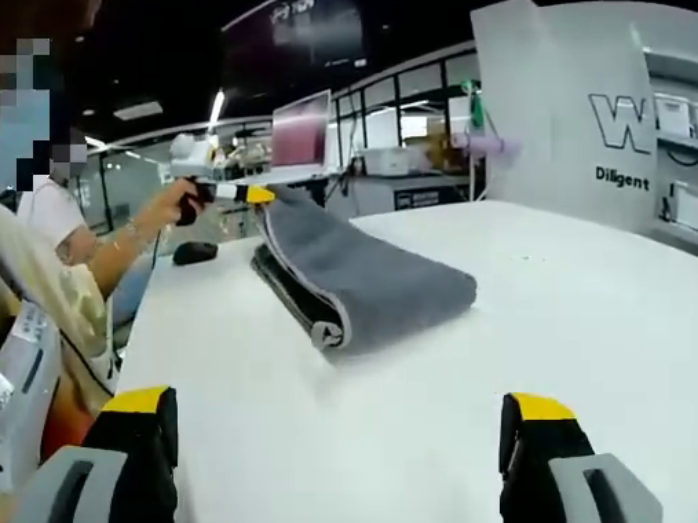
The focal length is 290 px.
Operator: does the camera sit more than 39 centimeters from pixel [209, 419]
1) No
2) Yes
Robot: 1)
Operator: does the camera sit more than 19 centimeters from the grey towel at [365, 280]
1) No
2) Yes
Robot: 2)
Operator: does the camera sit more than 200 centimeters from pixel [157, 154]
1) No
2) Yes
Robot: 2)
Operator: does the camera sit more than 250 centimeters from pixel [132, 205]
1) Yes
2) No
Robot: 1)
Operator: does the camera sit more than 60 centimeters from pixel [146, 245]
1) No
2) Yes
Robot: 1)
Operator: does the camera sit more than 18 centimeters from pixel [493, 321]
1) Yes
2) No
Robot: 1)
